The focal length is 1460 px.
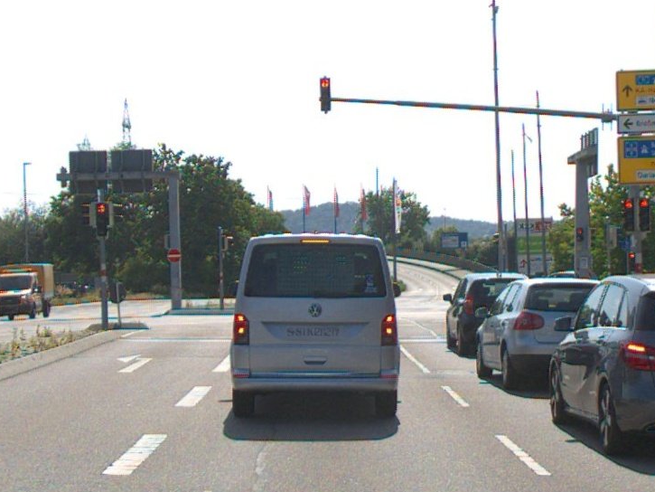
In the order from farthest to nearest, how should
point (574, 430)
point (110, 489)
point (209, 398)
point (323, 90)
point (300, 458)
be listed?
point (323, 90)
point (209, 398)
point (574, 430)
point (300, 458)
point (110, 489)

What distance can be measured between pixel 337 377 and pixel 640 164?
24.0 m

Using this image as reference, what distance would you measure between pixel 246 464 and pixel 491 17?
180ft

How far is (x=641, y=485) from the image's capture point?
10828 millimetres

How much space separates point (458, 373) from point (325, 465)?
11.5 m

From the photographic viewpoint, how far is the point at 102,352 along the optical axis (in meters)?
29.8

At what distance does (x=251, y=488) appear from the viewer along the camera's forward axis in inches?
420

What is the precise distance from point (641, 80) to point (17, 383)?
71.3ft

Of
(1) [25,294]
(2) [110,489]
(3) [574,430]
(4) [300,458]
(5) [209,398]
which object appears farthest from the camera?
(1) [25,294]

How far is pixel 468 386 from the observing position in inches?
794

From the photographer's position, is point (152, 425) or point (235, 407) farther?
point (235, 407)

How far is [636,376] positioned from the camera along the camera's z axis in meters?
12.6

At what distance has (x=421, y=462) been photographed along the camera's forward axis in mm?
12159

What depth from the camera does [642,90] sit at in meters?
37.9

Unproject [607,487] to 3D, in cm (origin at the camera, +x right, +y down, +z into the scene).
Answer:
(212, 173, 1094)

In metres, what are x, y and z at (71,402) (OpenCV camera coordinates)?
(-3.17, 1.84, 18.11)

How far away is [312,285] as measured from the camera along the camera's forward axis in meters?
15.7

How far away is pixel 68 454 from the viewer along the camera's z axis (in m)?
12.8

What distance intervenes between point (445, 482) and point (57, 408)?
7.49 m

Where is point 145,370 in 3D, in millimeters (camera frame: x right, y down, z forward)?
(-3026, 1979, 24398)

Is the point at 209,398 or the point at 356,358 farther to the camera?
the point at 209,398

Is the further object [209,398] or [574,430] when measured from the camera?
[209,398]

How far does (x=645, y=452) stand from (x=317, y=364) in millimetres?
4056
